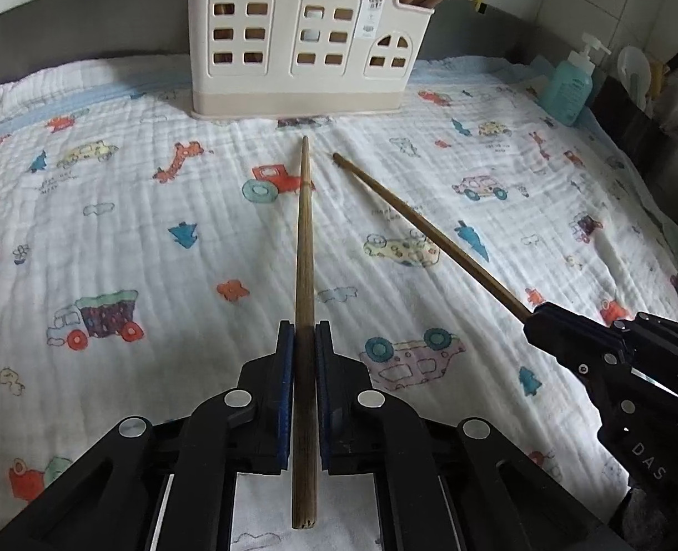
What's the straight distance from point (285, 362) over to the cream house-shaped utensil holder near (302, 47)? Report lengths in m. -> 0.217m.
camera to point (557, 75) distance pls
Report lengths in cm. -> 38.6cm.
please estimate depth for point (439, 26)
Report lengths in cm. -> 37.7cm.
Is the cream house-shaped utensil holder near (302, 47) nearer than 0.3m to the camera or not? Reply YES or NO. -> YES.
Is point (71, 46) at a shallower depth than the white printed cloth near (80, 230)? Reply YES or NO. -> NO.
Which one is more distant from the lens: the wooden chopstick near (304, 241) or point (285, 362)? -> The wooden chopstick near (304, 241).
